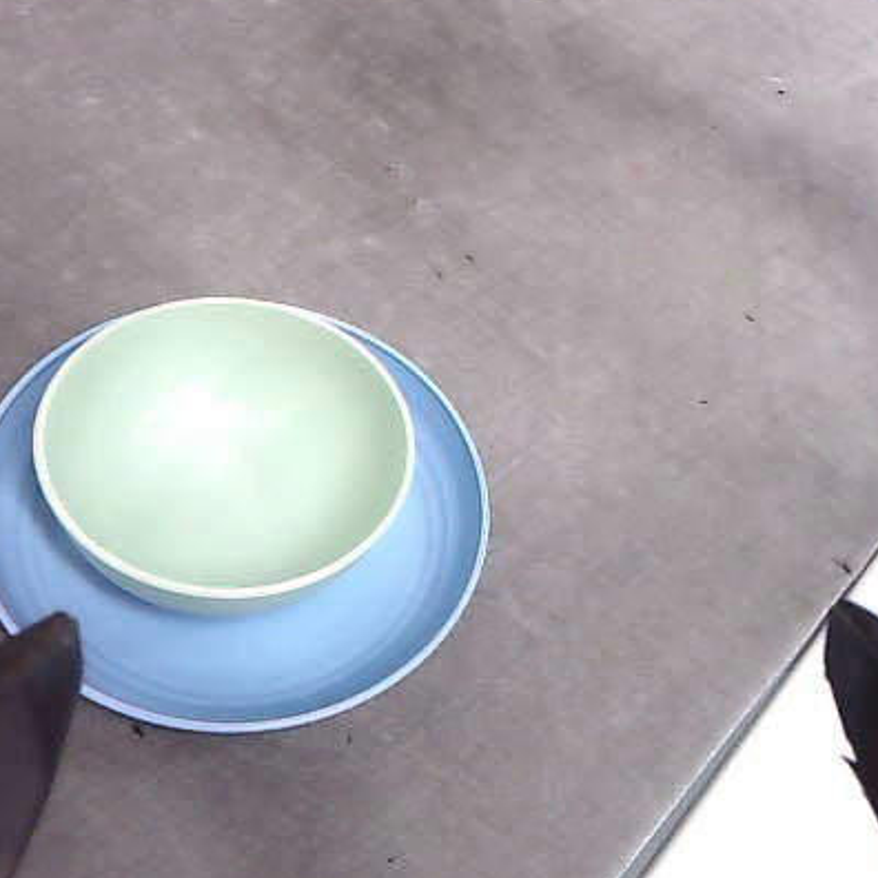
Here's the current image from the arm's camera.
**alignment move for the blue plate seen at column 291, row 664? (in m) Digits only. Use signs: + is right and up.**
-0.064, -0.159

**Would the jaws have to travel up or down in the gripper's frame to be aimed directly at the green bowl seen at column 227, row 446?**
down

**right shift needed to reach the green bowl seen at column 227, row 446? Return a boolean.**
False

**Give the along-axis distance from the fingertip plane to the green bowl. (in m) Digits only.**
0.293

